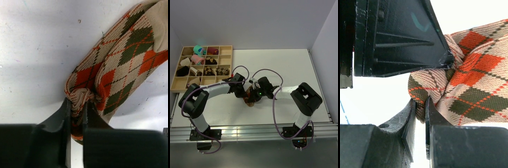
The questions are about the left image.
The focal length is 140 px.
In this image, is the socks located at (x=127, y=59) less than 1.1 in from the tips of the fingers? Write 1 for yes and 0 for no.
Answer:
0
